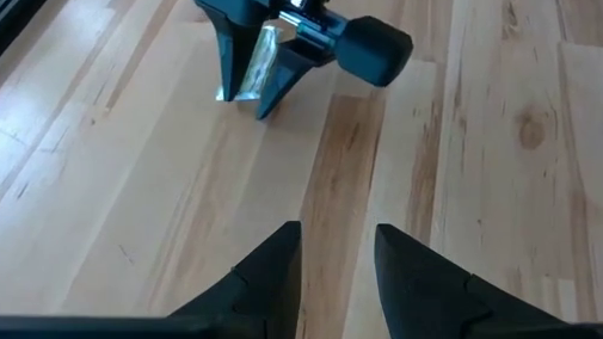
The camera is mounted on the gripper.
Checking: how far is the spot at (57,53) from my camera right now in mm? 372 mm
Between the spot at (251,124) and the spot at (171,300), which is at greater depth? the spot at (251,124)
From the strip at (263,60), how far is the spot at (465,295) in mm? 282 mm
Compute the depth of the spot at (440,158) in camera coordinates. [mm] 280 mm
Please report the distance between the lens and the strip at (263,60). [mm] 318 mm
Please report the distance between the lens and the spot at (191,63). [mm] 349 mm
